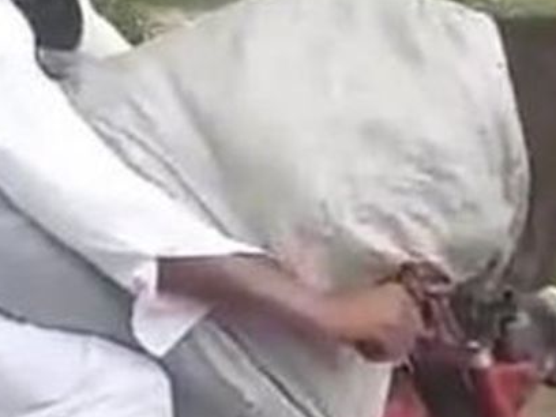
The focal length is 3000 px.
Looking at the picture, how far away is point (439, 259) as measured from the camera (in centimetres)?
386

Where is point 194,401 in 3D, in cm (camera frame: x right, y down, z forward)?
(-11, 25, 394)

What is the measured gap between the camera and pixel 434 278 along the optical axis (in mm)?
3870

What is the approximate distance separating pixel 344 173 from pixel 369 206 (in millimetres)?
55

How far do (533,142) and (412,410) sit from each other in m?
0.42

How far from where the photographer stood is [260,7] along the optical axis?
3.98 meters

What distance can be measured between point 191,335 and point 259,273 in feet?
0.58

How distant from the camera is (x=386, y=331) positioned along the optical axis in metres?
3.73

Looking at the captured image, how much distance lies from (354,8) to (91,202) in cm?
48

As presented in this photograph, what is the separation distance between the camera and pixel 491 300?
4049 millimetres

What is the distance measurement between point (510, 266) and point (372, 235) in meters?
0.23

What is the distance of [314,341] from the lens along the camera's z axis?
3.80 m

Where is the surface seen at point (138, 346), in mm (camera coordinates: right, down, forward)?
(-181, 179, 3887)

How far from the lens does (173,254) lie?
3.74 m

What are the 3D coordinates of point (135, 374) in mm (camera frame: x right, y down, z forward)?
(-184, 214, 3882)

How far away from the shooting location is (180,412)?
395 centimetres

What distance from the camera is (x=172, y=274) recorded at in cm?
377

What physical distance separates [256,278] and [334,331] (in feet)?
0.38
